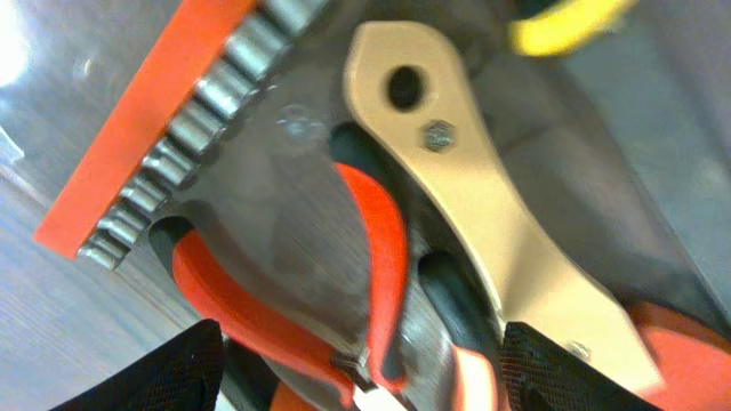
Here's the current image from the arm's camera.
[INFO] the pliers located at (257, 327) observed depth: 4 in.
